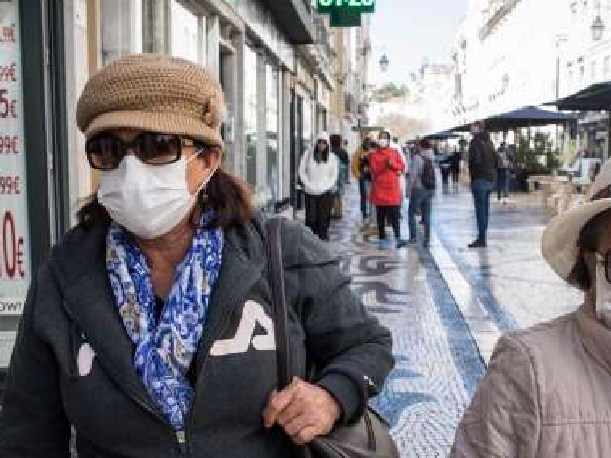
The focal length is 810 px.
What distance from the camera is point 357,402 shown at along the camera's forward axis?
5.47 ft

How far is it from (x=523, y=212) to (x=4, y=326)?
1657cm

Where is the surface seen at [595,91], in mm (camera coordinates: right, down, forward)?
(5393, -2560, 14934)

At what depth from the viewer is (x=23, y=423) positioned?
1.68 m

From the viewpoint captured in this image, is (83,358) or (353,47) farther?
(353,47)

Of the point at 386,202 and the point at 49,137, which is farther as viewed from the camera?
the point at 386,202

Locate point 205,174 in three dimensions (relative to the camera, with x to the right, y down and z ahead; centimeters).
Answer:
(-21, -11, 177)

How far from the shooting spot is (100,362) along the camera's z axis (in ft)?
5.20

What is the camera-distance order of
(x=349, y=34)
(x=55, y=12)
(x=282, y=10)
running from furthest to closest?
1. (x=349, y=34)
2. (x=282, y=10)
3. (x=55, y=12)

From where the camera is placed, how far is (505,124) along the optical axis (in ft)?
87.1

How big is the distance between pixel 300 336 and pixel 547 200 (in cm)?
1973

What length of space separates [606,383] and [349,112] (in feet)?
149

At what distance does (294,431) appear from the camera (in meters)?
1.57

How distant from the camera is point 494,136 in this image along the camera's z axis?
4480 centimetres

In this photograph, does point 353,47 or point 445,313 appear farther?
point 353,47

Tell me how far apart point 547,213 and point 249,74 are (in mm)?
9546

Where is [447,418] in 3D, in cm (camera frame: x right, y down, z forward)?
(82, 110, 462)

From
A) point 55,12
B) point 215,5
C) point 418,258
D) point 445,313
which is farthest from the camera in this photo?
point 418,258

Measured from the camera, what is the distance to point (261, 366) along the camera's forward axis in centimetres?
161

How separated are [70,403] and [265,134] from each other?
43.2 ft

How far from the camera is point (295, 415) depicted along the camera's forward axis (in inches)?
62.1

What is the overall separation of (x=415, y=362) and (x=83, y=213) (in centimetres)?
431

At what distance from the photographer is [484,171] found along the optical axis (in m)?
12.3
